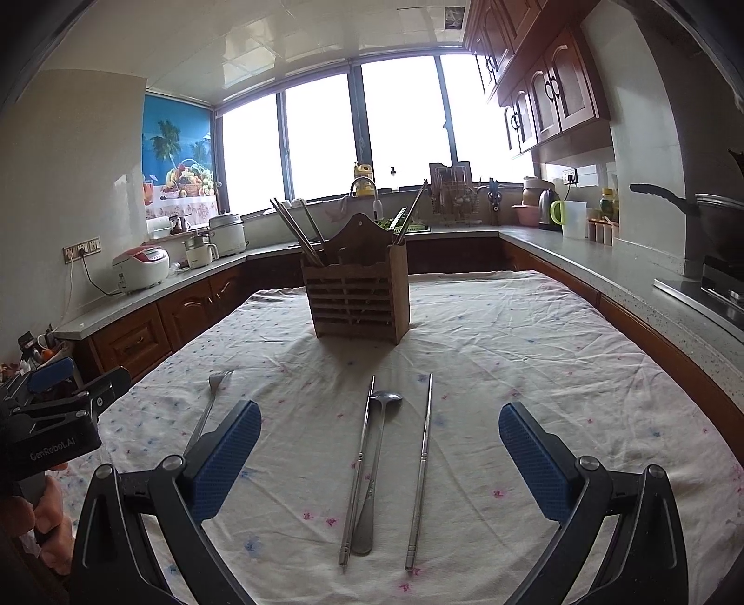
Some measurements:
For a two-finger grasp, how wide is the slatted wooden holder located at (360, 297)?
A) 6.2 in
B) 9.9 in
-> A
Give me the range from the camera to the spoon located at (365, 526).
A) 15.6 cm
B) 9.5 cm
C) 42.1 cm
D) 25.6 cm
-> A
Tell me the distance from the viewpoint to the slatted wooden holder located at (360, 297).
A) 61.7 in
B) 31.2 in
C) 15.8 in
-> C
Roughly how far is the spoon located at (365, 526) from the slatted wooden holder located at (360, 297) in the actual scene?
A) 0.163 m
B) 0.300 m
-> B
